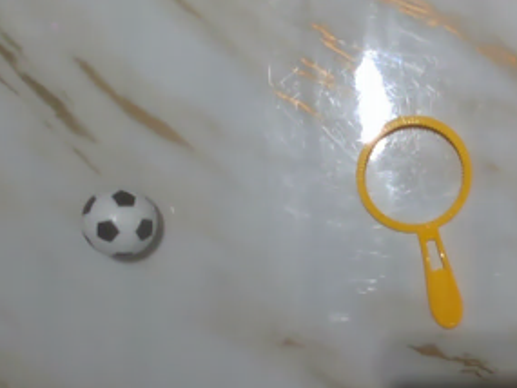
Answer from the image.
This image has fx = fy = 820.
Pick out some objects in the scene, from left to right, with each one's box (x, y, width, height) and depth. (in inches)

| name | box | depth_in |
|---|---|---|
| small soccer ball | [82, 190, 78, 69] | 15.5 |
| yellow magnifying glass | [356, 116, 116, 212] | 16.8 |

